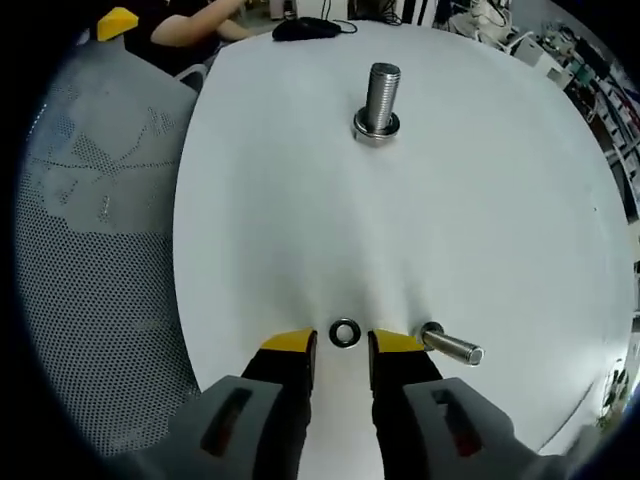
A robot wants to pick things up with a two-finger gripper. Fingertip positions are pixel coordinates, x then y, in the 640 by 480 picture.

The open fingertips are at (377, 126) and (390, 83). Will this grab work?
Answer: Yes

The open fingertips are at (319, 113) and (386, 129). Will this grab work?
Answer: No

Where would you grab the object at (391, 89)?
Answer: [[350, 94], [410, 109]]

